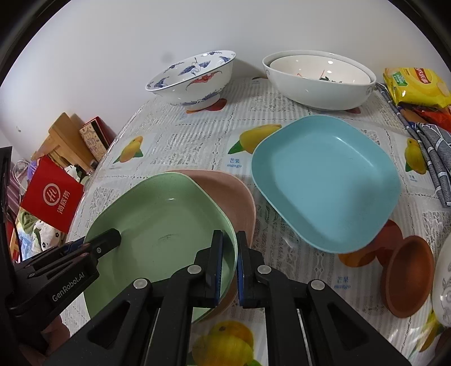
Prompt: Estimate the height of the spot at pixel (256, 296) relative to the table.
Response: Its height is 7.5 centimeters.

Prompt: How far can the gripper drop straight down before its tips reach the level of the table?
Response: The tips are 2.8 centimeters up.

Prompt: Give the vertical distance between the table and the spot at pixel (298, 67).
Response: Its height is 3.2 centimeters.

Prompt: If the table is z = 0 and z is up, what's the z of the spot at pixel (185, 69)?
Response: Its height is 5.9 centimeters.

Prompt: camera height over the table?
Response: The camera is at 15.4 centimeters.

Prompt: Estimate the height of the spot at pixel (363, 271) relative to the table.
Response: It's 0.0 centimeters up.

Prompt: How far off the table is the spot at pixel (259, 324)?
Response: It's 0.0 centimeters up.

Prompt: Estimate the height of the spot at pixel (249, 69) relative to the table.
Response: It's 1.9 centimeters up.

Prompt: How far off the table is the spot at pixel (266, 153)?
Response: Its height is 1.9 centimeters.

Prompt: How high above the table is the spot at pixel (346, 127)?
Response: It's 2.8 centimeters up.

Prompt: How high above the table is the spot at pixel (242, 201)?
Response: Its height is 2.1 centimeters.

